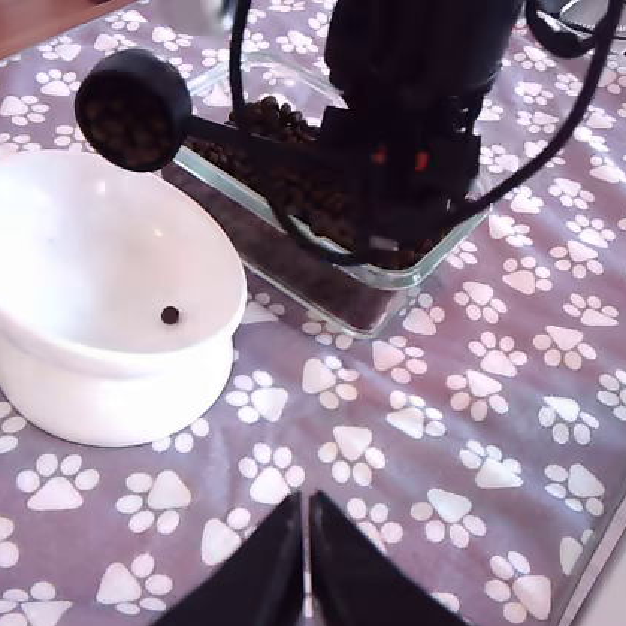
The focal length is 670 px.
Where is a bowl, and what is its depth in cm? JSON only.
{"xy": [79, 254], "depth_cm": 33.3}
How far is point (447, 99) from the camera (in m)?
0.229
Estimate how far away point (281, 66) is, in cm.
53.5
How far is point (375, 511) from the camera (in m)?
0.321
